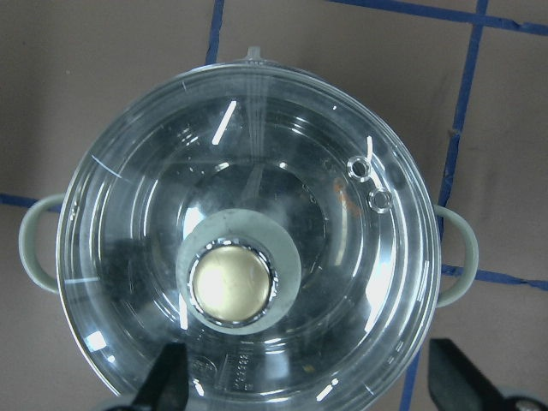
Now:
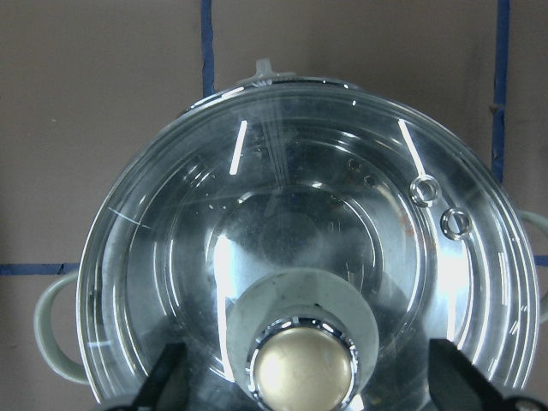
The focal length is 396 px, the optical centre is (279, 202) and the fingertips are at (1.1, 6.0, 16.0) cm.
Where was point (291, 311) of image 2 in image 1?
[233, 235]
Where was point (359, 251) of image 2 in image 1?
[311, 227]
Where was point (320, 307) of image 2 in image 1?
[257, 240]
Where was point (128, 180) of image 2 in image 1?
[122, 120]
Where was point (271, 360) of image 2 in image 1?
[209, 267]
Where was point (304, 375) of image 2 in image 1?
[231, 283]
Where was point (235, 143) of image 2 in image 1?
[222, 117]
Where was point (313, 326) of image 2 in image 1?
[248, 250]
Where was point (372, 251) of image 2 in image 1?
[322, 229]
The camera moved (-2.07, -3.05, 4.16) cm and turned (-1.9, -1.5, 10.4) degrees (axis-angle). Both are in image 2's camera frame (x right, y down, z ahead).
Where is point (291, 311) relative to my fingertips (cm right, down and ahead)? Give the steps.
In image 1: (233, 235)
Lens distortion: small
Without the rotation = (233, 235) rotated by (1.9, 1.5, -10.4) degrees = (249, 229)
Parallax in y = 229 − 311 = -82 px
Pixels from centre = 229 − 202 = 27 px
Depth = (focal length × move down − pixels from centre × move ahead) ÷ parallax = (396 × (-3.05) − 27 × 4.16) ÷ (-82) = (-1207.8 − 112.32) ÷ (-82) = -1320.12 ÷ (-82) = 16.1 cm
Right of the camera = (x − centre x) × depth ÷ focal length = (291 − 279) × 16.1 ÷ 396 = 0.5 cm
Down from the camera = (y − centre y) × depth ÷ focal length = (311 − 202) × 16.1 ÷ 396 = 4.4 cm
From the fingertips = (right, down, depth) − fingertips = (0.5, 4.4, 16.1) − (1.1, 6.0, 16.0) = (-0.6, -1.6, 0.1) cm
Is that point where the fingertips would close? maybe
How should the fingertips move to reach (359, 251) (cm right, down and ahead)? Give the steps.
In image 1: (311, 227)
Lens distortion: small
Without the rotation = (311, 227) rotated by (1.9, 1.5, -10.4) degrees = (324, 207)
Parallax in y = 207 − 251 = -44 px
Pixels from centre = 207 − 202 = 5 px
Depth = (focal length × move down − pixels from centre × move ahead) ÷ parallax = (396 × (-3.05) − 5 × 4.16) ÷ (-44) = (-1207.8 − 20.8) ÷ (-44) = -1228.6 ÷ (-44) = 27.9 cm
Right of the camera = (x − centre x) × depth ÷ focal length = (359 − 279) × 27.9 ÷ 396 = 5.6 cm
Down from the camera = (y − centre y) × depth ÷ focal length = (251 − 202) × 27.9 ÷ 396 = 3.5 cm
From the fingertips = (right, down, depth) − fingertips = (5.6, 3.5, 27.9) − (1.1, 6.0, 16.0) = (4.5, -2.5, 11.9) cm
Is that point where the fingertips would close? no
